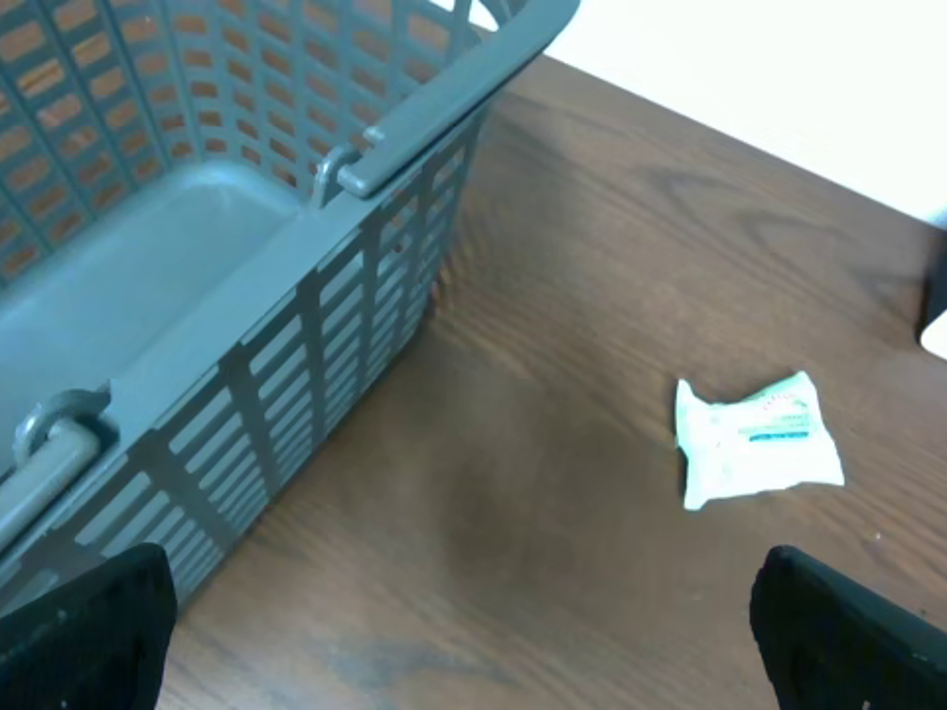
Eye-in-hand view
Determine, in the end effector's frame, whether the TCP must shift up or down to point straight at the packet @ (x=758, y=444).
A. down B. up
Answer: A
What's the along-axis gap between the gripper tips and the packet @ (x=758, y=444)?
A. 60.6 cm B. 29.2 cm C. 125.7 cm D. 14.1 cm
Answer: B
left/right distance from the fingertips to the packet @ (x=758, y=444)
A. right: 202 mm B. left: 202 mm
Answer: A
